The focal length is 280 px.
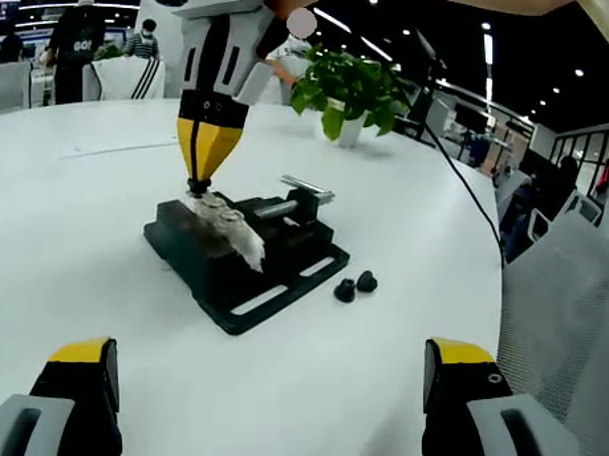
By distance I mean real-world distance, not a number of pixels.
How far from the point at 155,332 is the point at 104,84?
1.096 meters

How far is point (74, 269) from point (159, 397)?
12.6cm

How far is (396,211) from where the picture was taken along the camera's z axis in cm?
45.8

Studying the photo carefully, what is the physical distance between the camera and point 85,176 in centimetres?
28.3

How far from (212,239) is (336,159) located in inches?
20.39

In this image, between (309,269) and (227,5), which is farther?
(309,269)

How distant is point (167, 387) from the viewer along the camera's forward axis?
12.2cm

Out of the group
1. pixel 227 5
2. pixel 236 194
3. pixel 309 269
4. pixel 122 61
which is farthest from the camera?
pixel 122 61

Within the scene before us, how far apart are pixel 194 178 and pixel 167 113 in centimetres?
68.1

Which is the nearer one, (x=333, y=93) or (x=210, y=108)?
(x=210, y=108)

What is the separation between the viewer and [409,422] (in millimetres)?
140

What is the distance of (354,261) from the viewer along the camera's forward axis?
287 millimetres

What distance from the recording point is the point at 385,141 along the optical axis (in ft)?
4.096

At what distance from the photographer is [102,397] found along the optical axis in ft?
0.183

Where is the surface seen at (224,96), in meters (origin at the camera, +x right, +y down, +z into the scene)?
(-0.050, -0.086, 0.162)

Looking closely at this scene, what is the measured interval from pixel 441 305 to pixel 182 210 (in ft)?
0.857

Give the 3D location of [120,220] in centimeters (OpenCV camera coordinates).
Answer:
(-18.0, -0.7, 23.2)

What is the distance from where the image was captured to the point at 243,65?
148mm

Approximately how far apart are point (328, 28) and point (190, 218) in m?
5.939

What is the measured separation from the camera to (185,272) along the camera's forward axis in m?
0.185

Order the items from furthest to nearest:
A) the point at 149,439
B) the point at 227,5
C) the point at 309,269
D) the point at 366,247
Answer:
the point at 366,247, the point at 309,269, the point at 227,5, the point at 149,439

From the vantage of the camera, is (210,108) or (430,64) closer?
(210,108)

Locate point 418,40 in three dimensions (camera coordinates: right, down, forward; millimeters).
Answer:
(1063, -1610, 1903)
